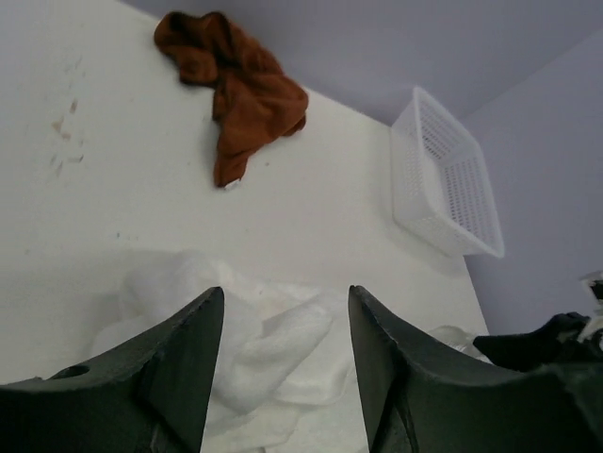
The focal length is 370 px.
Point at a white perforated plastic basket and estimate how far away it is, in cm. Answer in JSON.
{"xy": [443, 191], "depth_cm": 91.0}
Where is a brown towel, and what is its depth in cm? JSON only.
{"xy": [260, 106], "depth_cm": 53.8}
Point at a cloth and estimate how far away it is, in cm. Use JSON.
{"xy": [285, 356], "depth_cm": 26.3}
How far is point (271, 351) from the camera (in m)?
0.250
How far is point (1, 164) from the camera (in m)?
0.335
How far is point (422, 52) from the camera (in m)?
0.703
